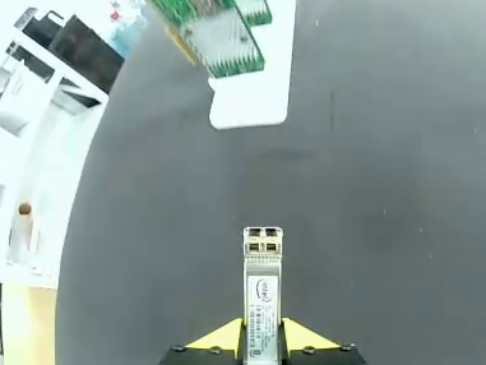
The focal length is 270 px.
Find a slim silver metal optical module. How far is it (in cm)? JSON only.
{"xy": [262, 240], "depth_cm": 10.8}
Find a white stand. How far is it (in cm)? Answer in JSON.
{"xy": [250, 100], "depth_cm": 25.2}
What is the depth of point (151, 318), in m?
0.24
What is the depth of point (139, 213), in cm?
26.9
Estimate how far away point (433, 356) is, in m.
0.15
